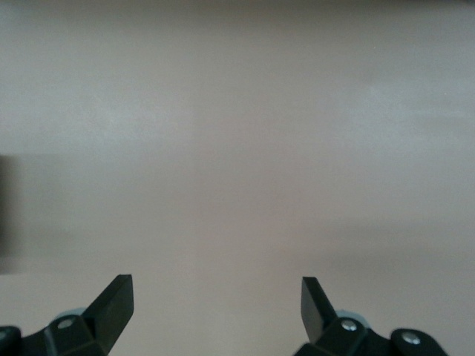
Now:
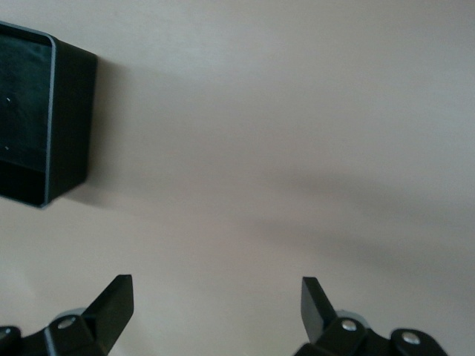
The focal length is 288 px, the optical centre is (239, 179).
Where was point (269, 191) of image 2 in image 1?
[141, 224]
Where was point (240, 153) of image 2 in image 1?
[113, 201]
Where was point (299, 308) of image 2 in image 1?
[192, 315]
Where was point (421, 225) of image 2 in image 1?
[259, 220]
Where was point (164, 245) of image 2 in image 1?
[70, 292]
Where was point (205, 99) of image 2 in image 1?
[78, 167]
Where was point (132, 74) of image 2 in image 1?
[19, 162]
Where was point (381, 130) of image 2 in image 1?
[206, 159]
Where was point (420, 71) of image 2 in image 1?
[218, 115]
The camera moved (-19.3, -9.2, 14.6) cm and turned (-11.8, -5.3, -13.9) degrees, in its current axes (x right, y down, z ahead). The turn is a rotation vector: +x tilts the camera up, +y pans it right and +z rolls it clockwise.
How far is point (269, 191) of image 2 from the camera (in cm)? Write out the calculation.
Same point in image 1: (141, 224)
Lens distortion: small
Corrected for the turn = (141, 224) rotated by (11.8, 5.3, 13.9) degrees = (169, 144)
Shift in x = 169 - 269 = -100 px
Pixels from centre = 169 - 239 = -70 px
Depth = (focal length * move right - pixels from centre * move ahead) / shift = (288 * (-19.3) - (-70) * 14.6) / (-100) = (-5558.4 - (-1022)) / (-100) = -4536.4 / (-100) = 45.4 cm
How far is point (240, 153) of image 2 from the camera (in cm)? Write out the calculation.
Same point in image 1: (113, 201)
Lens distortion: small
Corrected for the turn = (113, 201) rotated by (11.8, 5.3, 13.9) degrees = (147, 115)
Shift in x = 147 - 240 = -93 px
Pixels from centre = 147 - 239 = -92 px
Depth = (focal length * move right - pixels from centre * move ahead) / shift = (288 * (-19.3) - (-92) * 14.6) / (-93) = (-5558.4 - (-1343.2)) / (-93) = -4215.2 / (-93) = 45.3 cm
